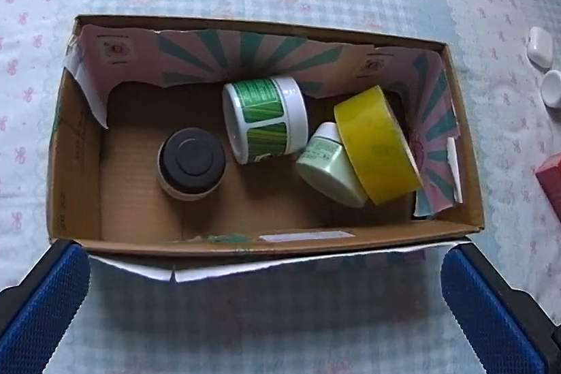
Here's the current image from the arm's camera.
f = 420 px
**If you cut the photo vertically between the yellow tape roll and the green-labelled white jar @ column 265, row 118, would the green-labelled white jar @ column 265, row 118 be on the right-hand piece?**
no

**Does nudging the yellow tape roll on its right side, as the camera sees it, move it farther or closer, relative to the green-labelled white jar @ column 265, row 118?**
closer

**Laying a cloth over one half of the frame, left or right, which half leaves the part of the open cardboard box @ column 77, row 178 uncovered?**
right

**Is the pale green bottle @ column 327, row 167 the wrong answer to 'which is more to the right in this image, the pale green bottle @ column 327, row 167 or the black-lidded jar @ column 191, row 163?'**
no

